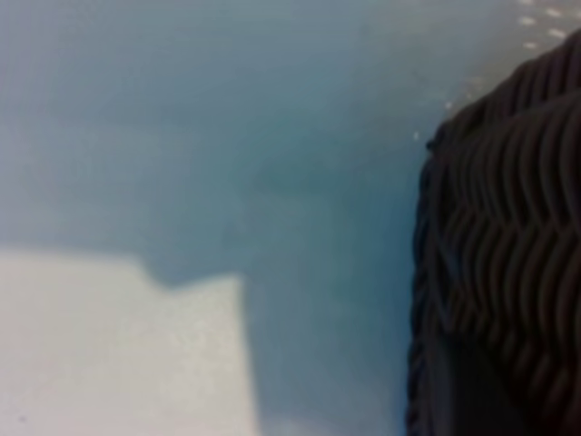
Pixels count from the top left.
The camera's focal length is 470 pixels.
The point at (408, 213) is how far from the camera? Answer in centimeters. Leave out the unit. 14.7
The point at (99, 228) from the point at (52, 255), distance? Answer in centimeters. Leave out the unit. 1.3
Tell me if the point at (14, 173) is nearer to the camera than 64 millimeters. no
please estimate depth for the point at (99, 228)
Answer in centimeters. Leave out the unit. 11.8
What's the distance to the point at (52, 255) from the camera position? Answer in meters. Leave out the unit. 0.116
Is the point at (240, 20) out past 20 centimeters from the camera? no
